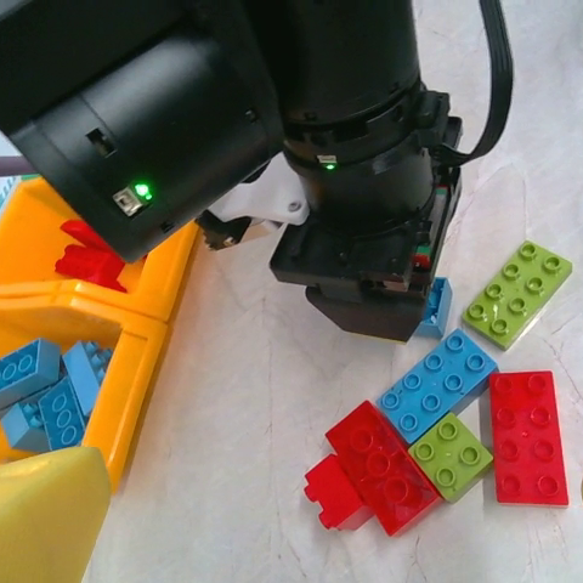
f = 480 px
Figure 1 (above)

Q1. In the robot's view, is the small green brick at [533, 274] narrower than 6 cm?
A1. yes

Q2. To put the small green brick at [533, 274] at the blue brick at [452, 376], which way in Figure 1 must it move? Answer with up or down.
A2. down

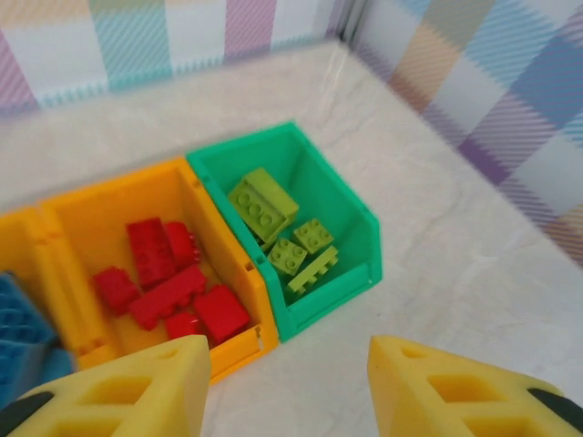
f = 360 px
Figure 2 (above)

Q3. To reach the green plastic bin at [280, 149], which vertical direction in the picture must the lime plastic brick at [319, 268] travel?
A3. up

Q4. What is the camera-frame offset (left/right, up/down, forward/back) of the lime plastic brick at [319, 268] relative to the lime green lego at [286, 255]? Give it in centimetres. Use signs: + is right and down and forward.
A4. (+3.1, +1.1, -1.3)

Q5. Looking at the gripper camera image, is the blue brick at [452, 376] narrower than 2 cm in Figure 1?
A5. no

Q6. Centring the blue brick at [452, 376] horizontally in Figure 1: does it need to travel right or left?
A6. left

